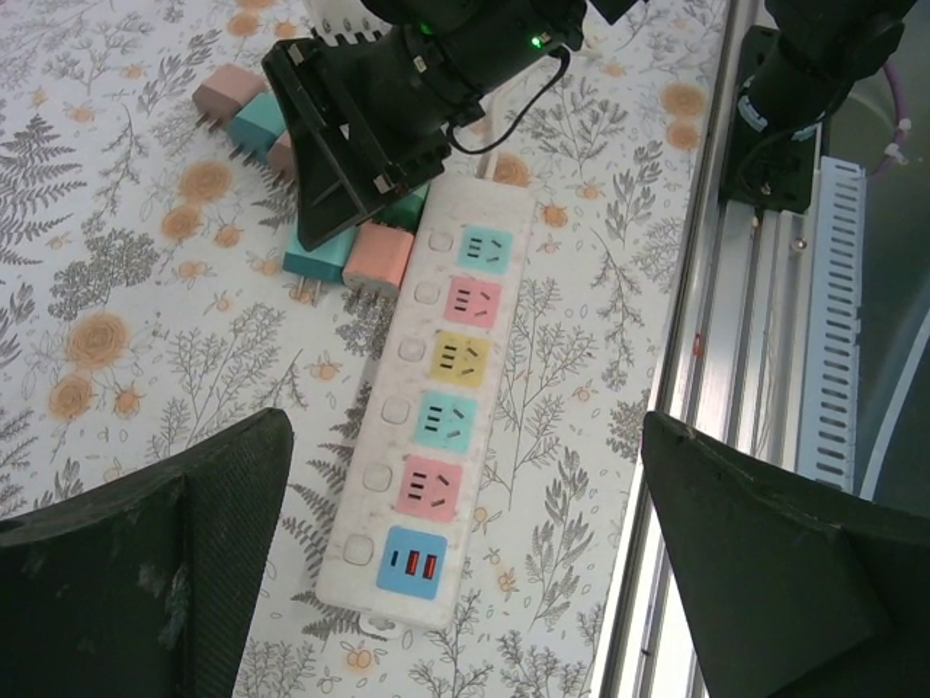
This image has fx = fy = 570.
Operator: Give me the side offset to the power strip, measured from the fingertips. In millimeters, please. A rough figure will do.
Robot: 16 millimeters left
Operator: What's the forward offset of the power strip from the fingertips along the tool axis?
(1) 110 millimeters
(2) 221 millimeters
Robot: (1) 110 millimeters
